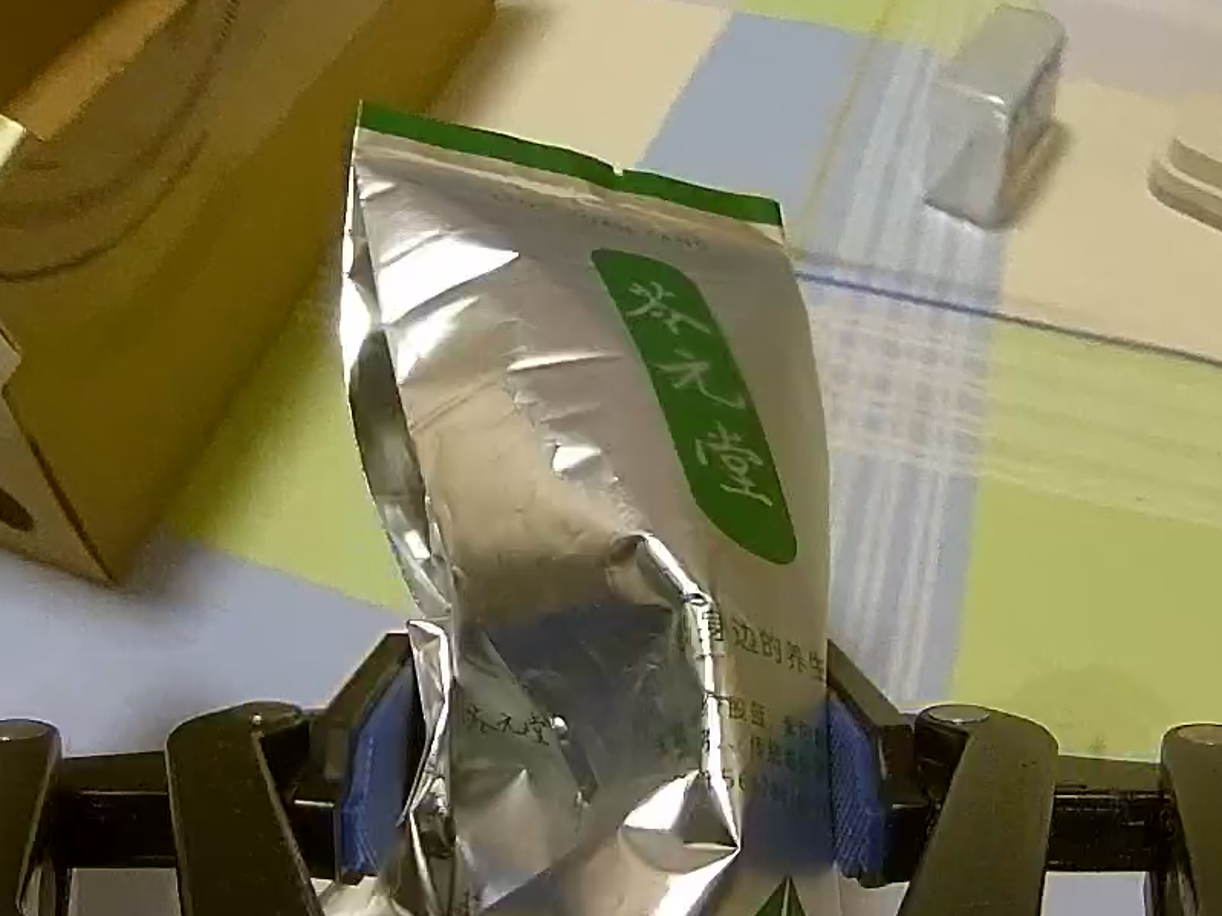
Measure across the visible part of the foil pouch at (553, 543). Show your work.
Real span: about 5.0 cm
Edge pixels: (391, 545), (826, 542)
Apparent span = sqrt((826 - 391)^2 + (545 - 542)^2) = 435 px
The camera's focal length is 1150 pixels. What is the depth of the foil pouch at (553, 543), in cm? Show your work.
Distance = focal length * real span / apparent span = 1150 * 5.0 / 435 = 13.2 cm
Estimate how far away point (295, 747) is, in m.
0.099
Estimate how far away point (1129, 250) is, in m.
0.412
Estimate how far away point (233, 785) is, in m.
0.084
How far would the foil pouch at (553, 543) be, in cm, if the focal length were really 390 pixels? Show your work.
Distance = focal length * real span / apparent span = 390 * 5.0 / 435 = 4.5 cm
